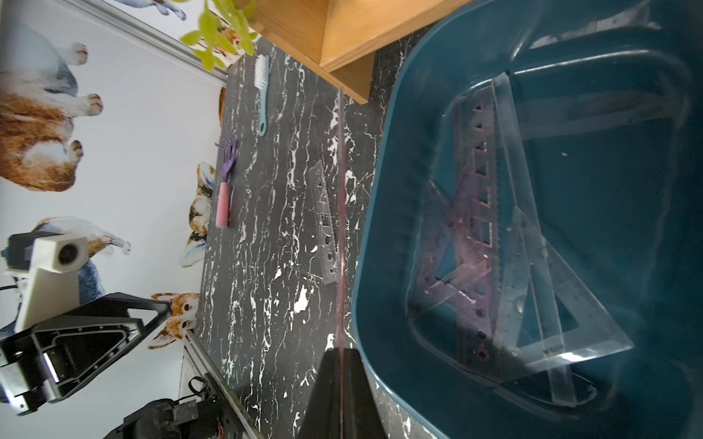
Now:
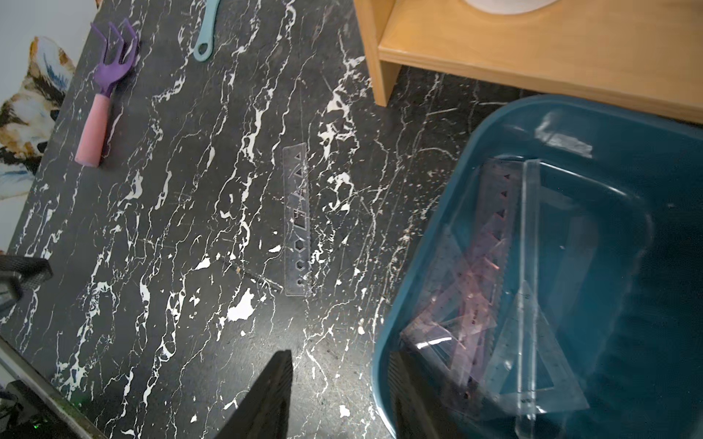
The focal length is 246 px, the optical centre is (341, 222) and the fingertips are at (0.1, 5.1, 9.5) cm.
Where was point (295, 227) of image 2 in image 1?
[323, 227]
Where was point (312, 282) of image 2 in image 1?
[340, 269]
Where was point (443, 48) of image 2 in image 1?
[356, 37]
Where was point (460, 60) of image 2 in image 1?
[367, 39]
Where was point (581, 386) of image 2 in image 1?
[621, 320]
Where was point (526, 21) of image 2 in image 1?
out of view
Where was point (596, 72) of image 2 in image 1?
out of view
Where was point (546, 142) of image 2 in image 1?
[512, 51]
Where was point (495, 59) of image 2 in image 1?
[390, 20]
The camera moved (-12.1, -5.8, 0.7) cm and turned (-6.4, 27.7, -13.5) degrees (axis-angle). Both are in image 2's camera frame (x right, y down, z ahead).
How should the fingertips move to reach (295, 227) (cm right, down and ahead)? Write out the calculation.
Match in image 1: (323, 227)
Lens distortion: small
Corrected for the turn = (323, 227) rotated by (6.4, -27.7, 13.5) degrees = (191, 177)
Shift in x = 191 - 295 = -104 px
Pixels from centre = 191 - 341 = -150 px
Depth = (focal length · move right - pixels from centre · move ahead) / shift = (246 · (-12.1) - (-150) · 0.7) / (-104) = (-2976.6 - (-105)) / (-104) = -2871.6 / (-104) = 27.6 cm
Right of the camera = (x - centre x) · depth / focal length = (295 - 341) · 27.6 / 246 = -5.2 cm
Down from the camera = (y - centre y) · depth / focal length = (227 - 222) · 27.6 / 246 = 0.6 cm
Offset = (right, down, depth) - fingertips = (-5.2, 0.6, 27.6) - (0.1, 5.1, 9.5) = (-5.3, -4.5, 18.1) cm
If I closed now, would that point be between the fingertips? no
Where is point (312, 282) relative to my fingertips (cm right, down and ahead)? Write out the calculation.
Match in image 1: (340, 269)
Lens distortion: small
Corrected for the turn = (340, 269) rotated by (6.4, -27.7, 13.5) degrees = (203, 228)
Shift in x = 203 - 312 = -109 px
Pixels from centre = 203 - 341 = -138 px
Depth = (focal length · move right - pixels from centre · move ahead) / shift = (246 · (-12.1) - (-138) · 0.7) / (-109) = (-2976.6 - (-96.6)) / (-109) = -2880 / (-109) = 26.4 cm
Right of the camera ≈ -3.1 cm
Down from the camera ≈ 6.1 cm
Offset = (right, down, depth) - fingertips = (-3.1, 6.1, 26.4) - (0.1, 5.1, 9.5) = (-3.2, 1.0, 16.9) cm
If I closed now, would that point be between the fingertips? no
